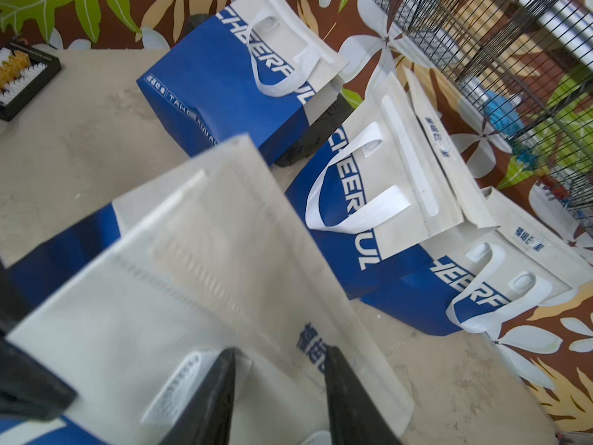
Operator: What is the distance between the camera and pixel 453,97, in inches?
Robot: 20.4 in, roughly.
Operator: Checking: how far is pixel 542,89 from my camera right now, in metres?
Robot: 0.432 m, roughly.
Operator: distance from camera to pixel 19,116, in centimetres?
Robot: 33.6 cm, roughly.
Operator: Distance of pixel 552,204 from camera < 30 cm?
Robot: No
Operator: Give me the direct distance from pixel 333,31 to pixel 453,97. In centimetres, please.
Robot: Around 31.9 cm, point to point.
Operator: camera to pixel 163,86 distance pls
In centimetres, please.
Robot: The depth is 34.1 cm.
